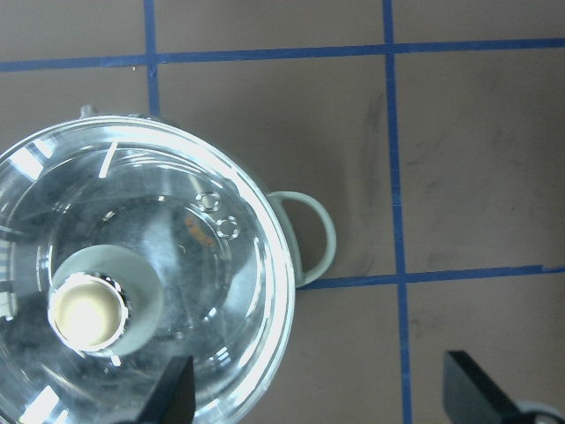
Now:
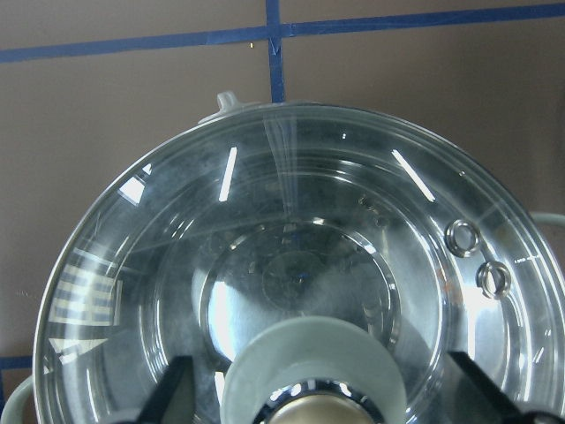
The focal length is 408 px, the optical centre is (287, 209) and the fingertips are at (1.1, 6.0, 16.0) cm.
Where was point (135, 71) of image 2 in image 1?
[44, 84]
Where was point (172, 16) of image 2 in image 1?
[74, 44]
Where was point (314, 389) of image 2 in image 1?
[97, 277]
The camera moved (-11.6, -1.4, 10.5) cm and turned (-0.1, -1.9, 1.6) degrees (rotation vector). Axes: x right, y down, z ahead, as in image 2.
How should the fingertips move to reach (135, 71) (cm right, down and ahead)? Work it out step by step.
Same point in image 1: (44, 84)
Lens distortion: small
Without the rotation = (44, 84) rotated by (0.1, 1.9, -1.6) degrees = (59, 92)
Parallax in x = 59 − 135 = -76 px
Pixels from centre = 59 − 287 = -228 px
Depth = (focal length × move right − pixels from centre × move ahead) / parallax = (408 × (-11.6) − (-228) × 10.5) / (-76) = (-4732.8 − (-2394)) / (-76) = -2338.8 / (-76) = 30.8 cm
Right of the camera = (x − centre x) × depth / focal length = (135 − 287) × 30.8 / 408 = -11.5 cm
Down from the camera = (y − centre y) × depth / focal length = (71 − 209) × 30.8 / 408 = -10.4 cm
From the fingertips = (right, down, depth) − fingertips = (-11.5, -10.4, 30.8) − (1.1, 6.0, 16.0) = (-12.6, -16.4, 14.8) cm
Is that point where the fingertips would close? no
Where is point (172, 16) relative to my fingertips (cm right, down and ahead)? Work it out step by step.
Same point in image 1: (74, 44)
Lens distortion: small
Without the rotation = (74, 44) rotated by (0.1, 1.9, -1.6) degrees = (86, 52)
Parallax in x = 86 − 172 = -86 px
Pixels from centre = 86 − 287 = -201 px
Depth = (focal length × move right − pixels from centre × move ahead) / parallax = (408 × (-11.6) − (-201) × 10.5) / (-86) = (-4732.8 − (-2110.5)) / (-86) = -2622.3 / (-86) = 30.5 cm
Right of the camera = (x − centre x) × depth / focal length = (172 − 287) × 30.5 / 408 = -8.6 cm
Down from the camera = (y − centre y) × depth / focal length = (16 − 209) × 30.5 / 408 = -14.4 cm
From the fingertips = (right, down, depth) − fingertips = (-8.6, -14.4, 30.5) − (1.1, 6.0, 16.0) = (-9.7, -20.4, 14.5) cm
Is that point where the fingertips would close? no
